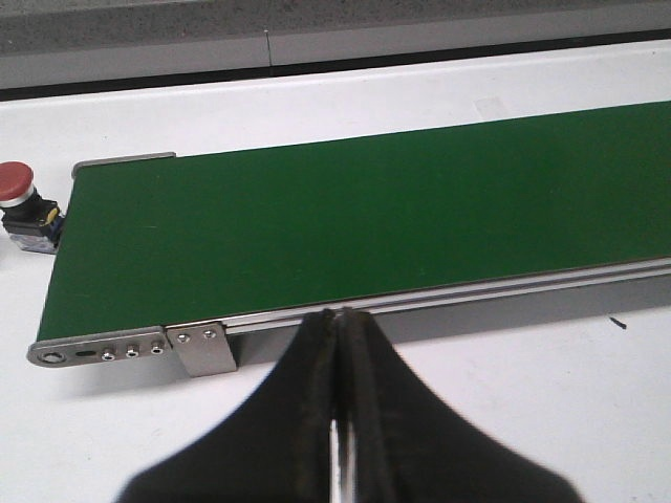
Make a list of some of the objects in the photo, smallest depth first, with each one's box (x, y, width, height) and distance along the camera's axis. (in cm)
1. green conveyor belt: [38, 102, 633, 239], 35.4 cm
2. red push button: [0, 161, 34, 41], 38.9 cm

